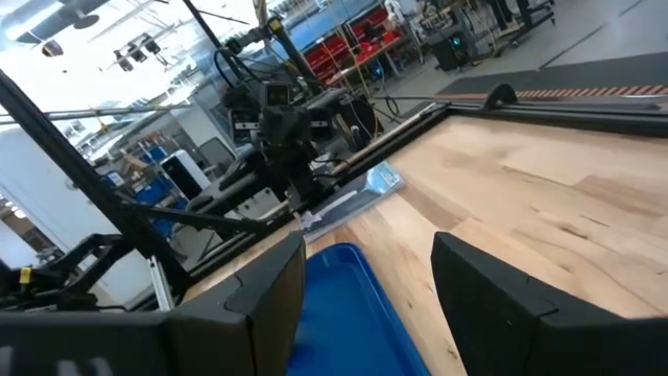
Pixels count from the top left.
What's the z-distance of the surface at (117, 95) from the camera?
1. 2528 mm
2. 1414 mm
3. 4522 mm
3.
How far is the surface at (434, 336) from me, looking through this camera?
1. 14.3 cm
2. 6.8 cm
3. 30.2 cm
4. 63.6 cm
3.
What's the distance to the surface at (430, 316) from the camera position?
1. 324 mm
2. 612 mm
1.
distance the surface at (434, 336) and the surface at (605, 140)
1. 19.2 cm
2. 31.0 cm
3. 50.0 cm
2.
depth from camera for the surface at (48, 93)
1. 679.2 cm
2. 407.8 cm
2.
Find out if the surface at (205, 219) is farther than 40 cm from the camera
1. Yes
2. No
1.
